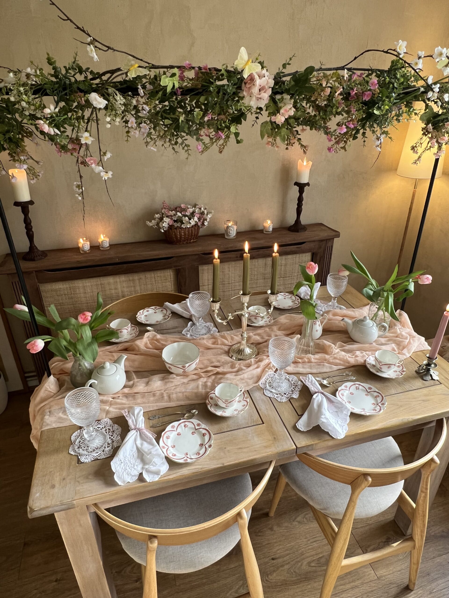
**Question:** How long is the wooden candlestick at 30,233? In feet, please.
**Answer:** 0.9ft

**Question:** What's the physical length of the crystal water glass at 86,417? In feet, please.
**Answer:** 0.6ft

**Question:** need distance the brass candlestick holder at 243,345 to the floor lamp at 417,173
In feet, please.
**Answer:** 4.7ft

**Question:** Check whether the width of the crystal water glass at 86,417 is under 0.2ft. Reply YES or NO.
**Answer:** NO

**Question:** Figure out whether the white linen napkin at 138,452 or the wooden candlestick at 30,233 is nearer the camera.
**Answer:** the white linen napkin

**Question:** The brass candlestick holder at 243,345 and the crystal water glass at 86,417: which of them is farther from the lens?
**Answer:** the brass candlestick holder

